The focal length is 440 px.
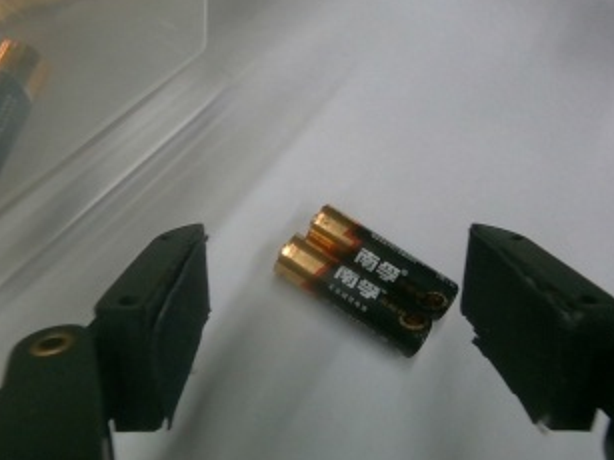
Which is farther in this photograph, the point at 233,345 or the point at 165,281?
the point at 233,345

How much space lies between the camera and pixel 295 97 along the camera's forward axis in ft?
0.583

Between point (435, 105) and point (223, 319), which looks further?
point (435, 105)

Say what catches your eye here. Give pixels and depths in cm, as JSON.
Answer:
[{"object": "worktop", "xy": [571, 117], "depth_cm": 20.3}]

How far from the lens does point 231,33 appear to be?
0.612 ft

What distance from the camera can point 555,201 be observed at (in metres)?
0.180

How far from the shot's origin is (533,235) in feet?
0.557

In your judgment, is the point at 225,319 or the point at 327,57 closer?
the point at 225,319

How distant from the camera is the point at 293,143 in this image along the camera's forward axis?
0.167 m

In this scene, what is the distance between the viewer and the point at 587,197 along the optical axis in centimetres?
18.3

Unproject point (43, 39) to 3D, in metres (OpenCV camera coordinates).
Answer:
(-0.103, -0.075, 0.165)

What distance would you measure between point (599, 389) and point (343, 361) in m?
0.074

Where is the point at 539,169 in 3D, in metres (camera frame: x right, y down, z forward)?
(0.098, -0.026, 0.186)

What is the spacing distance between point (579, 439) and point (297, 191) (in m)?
0.120

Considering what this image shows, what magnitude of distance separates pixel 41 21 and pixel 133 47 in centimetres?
3.8

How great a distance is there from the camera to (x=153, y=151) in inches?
6.05

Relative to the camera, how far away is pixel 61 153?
0.146 m

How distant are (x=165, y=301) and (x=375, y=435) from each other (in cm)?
8.4
